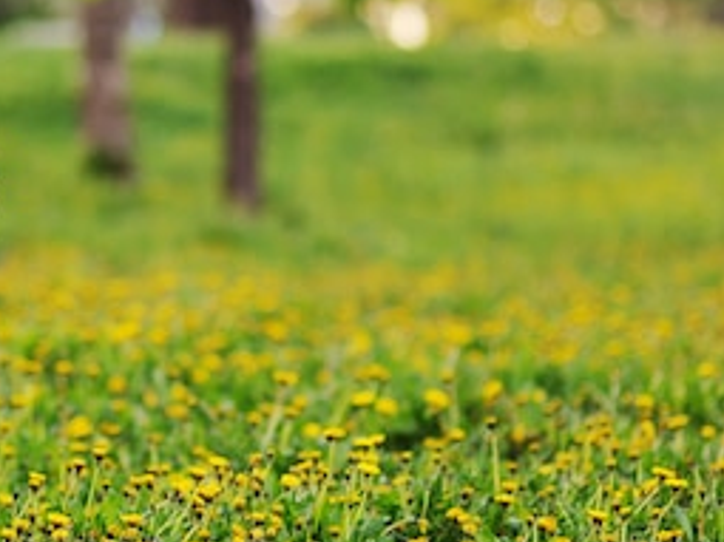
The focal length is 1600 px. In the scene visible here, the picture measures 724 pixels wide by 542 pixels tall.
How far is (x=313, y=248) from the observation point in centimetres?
1163

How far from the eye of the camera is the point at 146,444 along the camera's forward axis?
486 centimetres

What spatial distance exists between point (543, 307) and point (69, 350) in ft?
10.6

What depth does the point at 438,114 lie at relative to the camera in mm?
20054

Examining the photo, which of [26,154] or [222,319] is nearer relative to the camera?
[222,319]

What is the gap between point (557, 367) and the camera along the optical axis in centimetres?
595

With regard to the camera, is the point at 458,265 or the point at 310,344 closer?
the point at 310,344

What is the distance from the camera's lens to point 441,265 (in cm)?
1124

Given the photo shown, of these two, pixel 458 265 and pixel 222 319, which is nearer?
pixel 222 319

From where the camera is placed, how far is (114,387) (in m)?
5.47

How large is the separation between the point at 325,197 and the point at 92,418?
408 inches

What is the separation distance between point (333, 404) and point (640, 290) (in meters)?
4.89

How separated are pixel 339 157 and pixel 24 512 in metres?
13.8

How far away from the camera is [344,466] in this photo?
4.64 meters

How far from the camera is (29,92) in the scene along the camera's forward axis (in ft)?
63.6

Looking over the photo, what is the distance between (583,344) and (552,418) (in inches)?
61.4

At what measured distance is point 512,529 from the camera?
4294 mm

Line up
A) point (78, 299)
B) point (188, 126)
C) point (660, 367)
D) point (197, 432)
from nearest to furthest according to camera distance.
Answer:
point (197, 432) → point (660, 367) → point (78, 299) → point (188, 126)

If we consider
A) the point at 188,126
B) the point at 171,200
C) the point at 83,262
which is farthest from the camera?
the point at 188,126

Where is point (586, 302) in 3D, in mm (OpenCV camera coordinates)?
(1200, 166, 8830)

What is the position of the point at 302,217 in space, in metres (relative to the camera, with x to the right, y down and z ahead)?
(-0.50, -0.45, 13.50)

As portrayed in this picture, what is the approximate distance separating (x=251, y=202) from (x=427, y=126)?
6572 mm

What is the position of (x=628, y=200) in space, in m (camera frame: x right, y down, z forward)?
(2.54, -0.69, 15.68)
